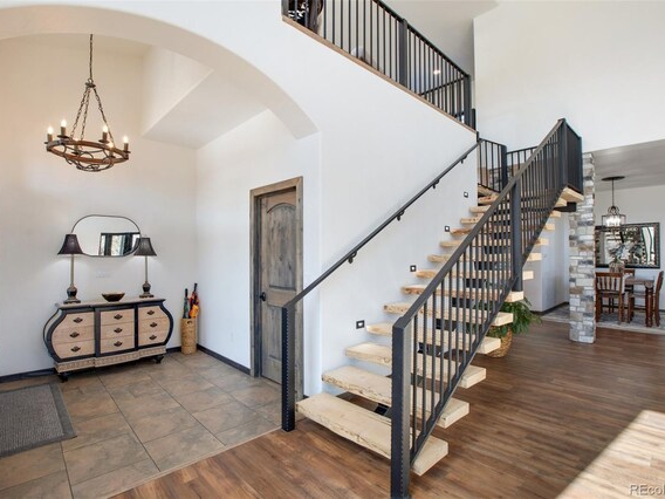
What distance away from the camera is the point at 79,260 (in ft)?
14.9

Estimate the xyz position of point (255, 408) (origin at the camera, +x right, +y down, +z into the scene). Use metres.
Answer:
(-0.70, 1.44, 3.28)

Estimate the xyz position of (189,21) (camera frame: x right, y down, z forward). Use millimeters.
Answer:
(-926, -1471, 2330)

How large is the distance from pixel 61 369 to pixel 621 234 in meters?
11.4

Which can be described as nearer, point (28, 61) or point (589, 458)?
point (589, 458)

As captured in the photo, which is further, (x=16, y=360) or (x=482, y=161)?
(x=482, y=161)

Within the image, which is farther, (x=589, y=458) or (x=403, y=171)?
(x=403, y=171)

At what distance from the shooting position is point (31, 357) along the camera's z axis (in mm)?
4177

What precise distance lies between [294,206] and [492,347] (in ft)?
7.24

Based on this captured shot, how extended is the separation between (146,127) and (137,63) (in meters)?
1.06

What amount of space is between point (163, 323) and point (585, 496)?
4512 mm

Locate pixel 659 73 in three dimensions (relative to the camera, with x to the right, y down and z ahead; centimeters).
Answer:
(463, -249, 514)

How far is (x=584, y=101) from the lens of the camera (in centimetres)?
575

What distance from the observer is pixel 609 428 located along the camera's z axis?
2854 millimetres

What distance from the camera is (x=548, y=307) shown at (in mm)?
8533

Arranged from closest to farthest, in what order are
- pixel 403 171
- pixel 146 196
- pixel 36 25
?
pixel 36 25 → pixel 403 171 → pixel 146 196

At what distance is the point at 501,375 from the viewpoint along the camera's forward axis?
411cm

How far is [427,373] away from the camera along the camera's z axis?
10.6ft

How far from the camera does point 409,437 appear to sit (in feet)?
6.62

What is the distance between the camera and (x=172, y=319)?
486 cm

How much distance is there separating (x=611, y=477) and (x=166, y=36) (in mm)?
3969

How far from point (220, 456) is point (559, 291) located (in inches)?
376

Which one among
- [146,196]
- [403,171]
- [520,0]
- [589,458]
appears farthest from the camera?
[520,0]
